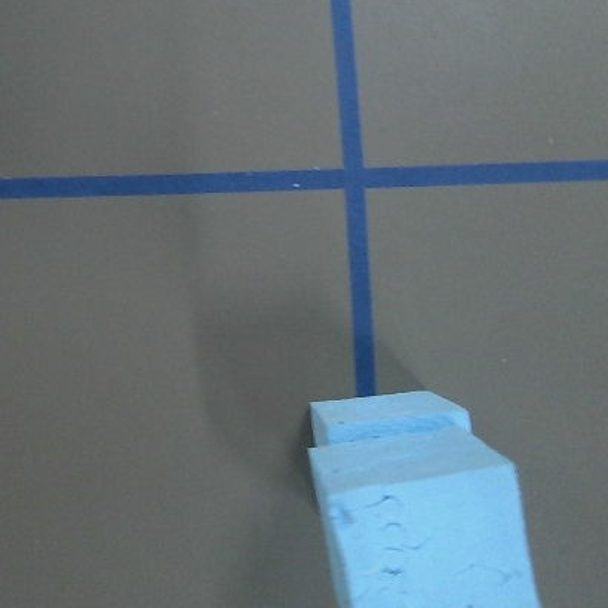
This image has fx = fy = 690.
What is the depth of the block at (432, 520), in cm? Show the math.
Real size ≈ 6.9 cm
Opposite edges: (327, 539), (521, 505)
Apparent size = √((521 - 327)² + (539 - 505)²) = 197 px
Distance = focal length × real size / apparent size = 690 × 6.9 / 197 = 24.2 cm
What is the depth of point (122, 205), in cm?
33.6
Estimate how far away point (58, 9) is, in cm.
34.1
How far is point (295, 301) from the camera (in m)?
0.337
